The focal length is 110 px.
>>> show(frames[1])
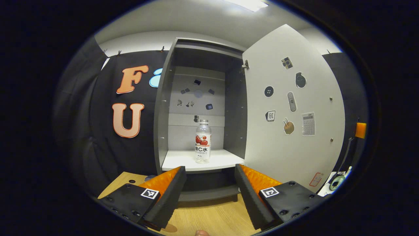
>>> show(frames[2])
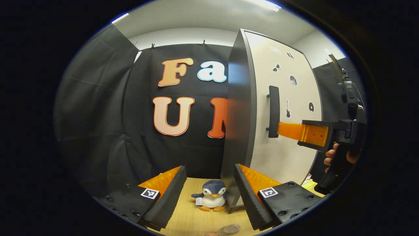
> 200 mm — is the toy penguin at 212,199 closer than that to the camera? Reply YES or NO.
NO
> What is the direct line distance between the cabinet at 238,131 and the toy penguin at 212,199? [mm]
353
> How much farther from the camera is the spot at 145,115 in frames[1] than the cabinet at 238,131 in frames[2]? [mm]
392
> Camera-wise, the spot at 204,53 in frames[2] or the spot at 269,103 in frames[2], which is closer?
spot at 269,103 in frames[2]
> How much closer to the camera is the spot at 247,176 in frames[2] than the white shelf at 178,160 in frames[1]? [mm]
321
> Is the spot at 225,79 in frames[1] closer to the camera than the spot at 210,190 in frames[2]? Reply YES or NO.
NO
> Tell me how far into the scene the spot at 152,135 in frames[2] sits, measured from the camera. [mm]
673
